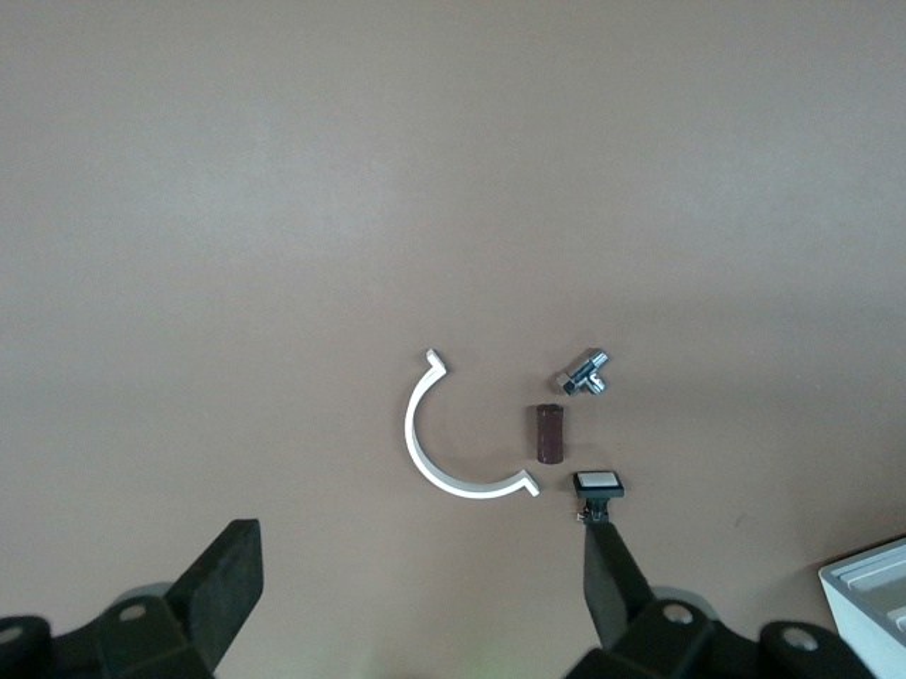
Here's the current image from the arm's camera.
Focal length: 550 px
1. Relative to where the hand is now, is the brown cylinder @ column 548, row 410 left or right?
Easy: right.
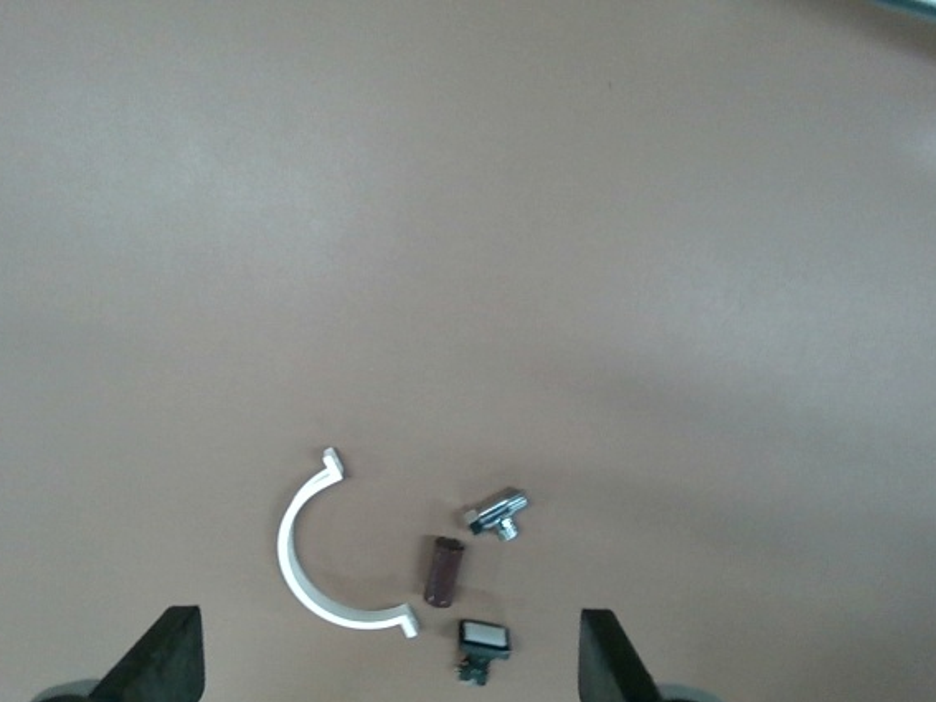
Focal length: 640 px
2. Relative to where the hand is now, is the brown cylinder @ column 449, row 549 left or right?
Easy: right.
